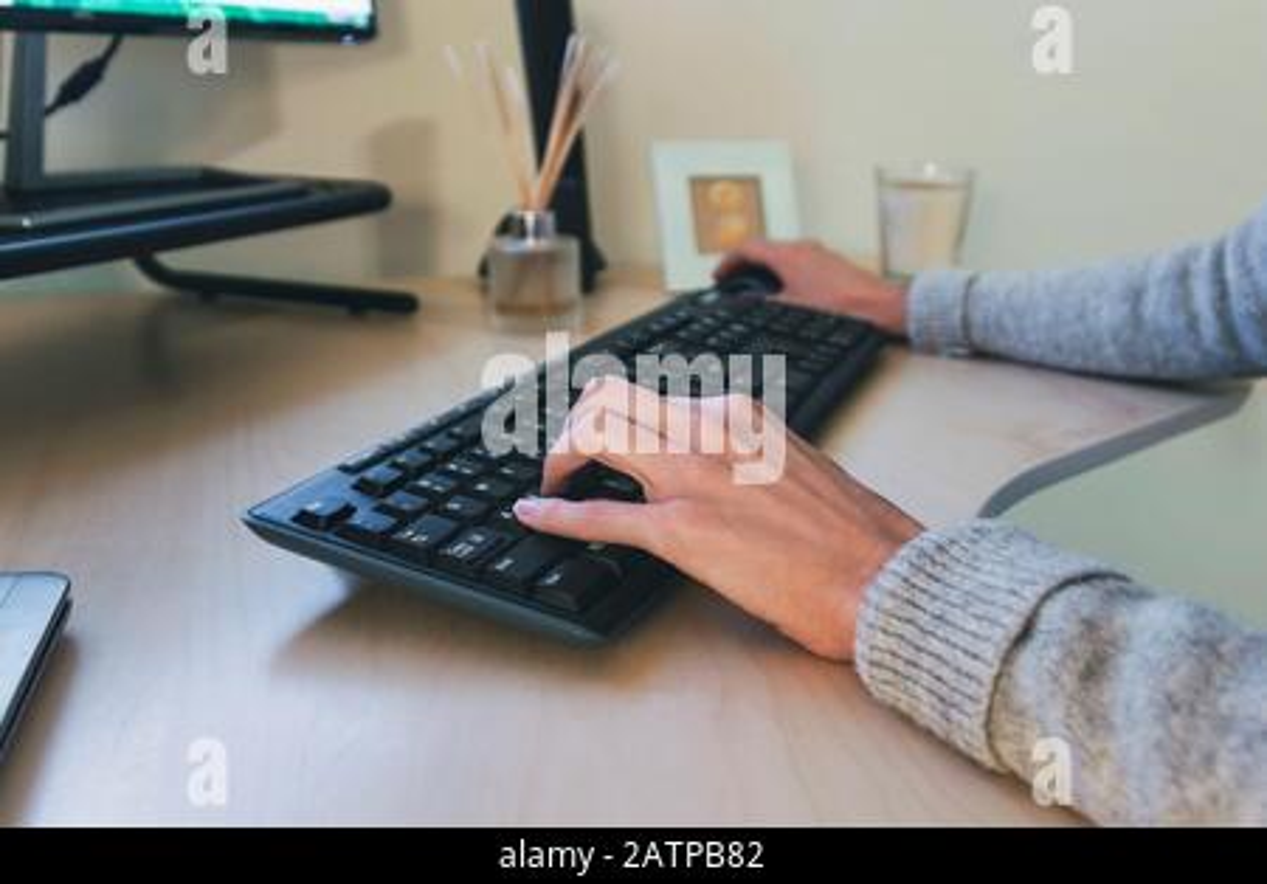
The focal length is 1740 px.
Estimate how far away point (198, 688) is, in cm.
80.8
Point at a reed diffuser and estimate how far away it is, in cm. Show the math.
Pixel: (533, 223)
Edge pixels: (530, 330), (575, 35)
Size in pixels = sqrt((575 - 530)^2 + (330 - 35)^2) = 298 px
Actual size ≈ 23.3 cm
Distance from the camera = focal length * actual size / size in pixels = 1740 * 23.3 / 298 = 136.0 cm
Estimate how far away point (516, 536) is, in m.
0.868
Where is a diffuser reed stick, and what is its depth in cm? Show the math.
Pixel: (519, 114)
Edge pixels: (522, 209), (572, 35)
Size in pixels = sqrt((572 - 522)^2 + (209 - 35)^2) = 181 px
Actual size ≈ 14.5 cm
Distance from the camera = focal length * actual size / size in pixels = 1740 * 14.5 / 181 = 139.4 cm
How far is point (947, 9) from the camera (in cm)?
150.9
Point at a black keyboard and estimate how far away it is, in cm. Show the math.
Pixel: (477, 485)
Edge pixels: (285, 547), (877, 333)
Size in pixels = sqrt((877 - 285)^2 + (547 - 333)^2) = 629 px
Actual size ≈ 31.8 cm
Distance from the camera = focal length * actual size / size in pixels = 1740 * 31.8 / 629 = 88.0 cm
